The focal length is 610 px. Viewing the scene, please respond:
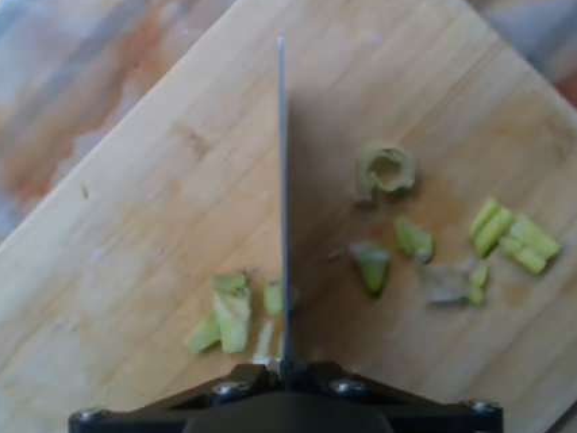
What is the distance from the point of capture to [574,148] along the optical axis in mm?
272

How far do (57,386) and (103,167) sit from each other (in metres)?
0.101

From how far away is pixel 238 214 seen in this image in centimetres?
27.5

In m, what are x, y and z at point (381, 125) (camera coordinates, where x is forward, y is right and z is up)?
(0.273, 0.042, 0.041)

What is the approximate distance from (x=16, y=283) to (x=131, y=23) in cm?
13.1

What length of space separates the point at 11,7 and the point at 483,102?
0.738 ft

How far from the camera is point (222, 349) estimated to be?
0.278 meters

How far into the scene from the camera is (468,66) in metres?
0.272

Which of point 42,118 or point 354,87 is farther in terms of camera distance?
point 42,118

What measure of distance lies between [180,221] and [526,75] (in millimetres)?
169

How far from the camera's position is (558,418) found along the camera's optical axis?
0.276 m

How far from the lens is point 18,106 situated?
0.293 m

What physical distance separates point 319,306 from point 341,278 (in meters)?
0.016

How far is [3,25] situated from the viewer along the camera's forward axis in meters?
0.292

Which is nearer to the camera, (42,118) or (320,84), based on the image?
(320,84)

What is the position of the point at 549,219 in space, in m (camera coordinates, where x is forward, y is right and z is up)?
(0.273, 0.117, -0.001)

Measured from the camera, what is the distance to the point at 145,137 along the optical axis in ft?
0.902

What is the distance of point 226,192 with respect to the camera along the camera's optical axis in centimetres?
27.5

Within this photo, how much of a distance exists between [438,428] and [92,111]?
232 millimetres

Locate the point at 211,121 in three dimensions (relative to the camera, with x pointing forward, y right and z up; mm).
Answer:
(274, -35, 43)
